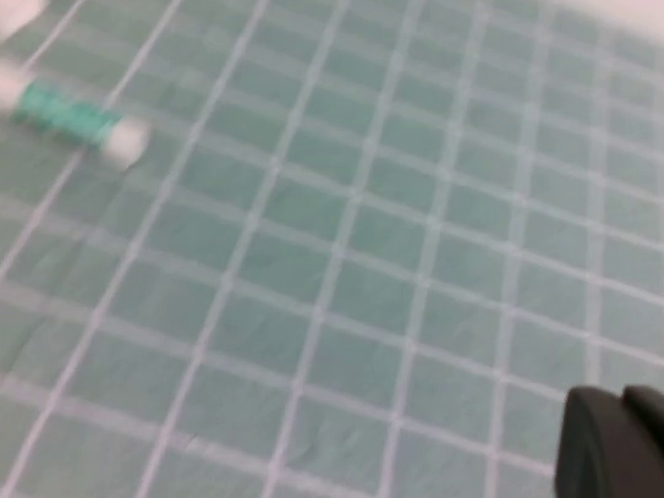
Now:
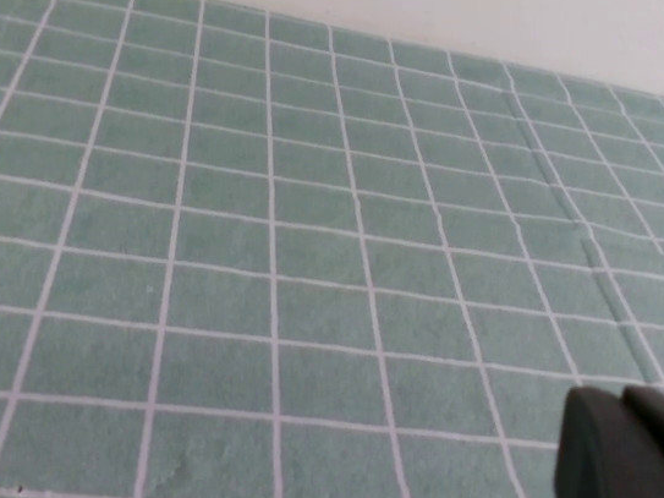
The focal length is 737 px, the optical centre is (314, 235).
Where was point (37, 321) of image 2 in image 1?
[222, 291]
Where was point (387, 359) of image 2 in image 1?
[505, 383]
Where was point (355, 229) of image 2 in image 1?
[513, 242]
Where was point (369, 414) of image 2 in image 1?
[477, 431]
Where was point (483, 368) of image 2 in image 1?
hidden
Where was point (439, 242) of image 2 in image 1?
[593, 269]
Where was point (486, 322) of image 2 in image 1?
[612, 362]
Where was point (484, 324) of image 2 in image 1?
[610, 364]
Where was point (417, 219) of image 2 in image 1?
[577, 240]
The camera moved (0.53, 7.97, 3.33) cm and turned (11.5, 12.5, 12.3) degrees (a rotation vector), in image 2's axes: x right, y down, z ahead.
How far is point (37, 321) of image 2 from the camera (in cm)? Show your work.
Match in image 1: (222, 291)
Lens distortion: small
Without the rotation = (222, 291) rotated by (-11.5, -12.5, -12.3) degrees = (77, 490)
Parallax in y = 490 - 321 = 169 px
Pixels from centre = 490 - 235 = 255 px
Depth = (focal length × move down - pixels from centre × move ahead) / parallax = (737 × 7.97 - 255 × 3.33) / 169 = (5873.89 - 849.15) / 169 = 5024.74 / 169 = 29.7 cm
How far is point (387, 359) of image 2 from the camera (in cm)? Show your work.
Match in image 1: (505, 383)
Lens distortion: small
Without the rotation = (505, 383) rotated by (-11.5, -12.5, -12.3) degrees = (390, 507)
Parallax in y = 507 - 359 = 148 px
Pixels from centre = 507 - 235 = 272 px
Depth = (focal length × move down - pixels from centre × move ahead) / parallax = (737 × 7.97 - 272 × 3.33) / 148 = (5873.89 - 905.76) / 148 = 4968.13 / 148 = 33.6 cm
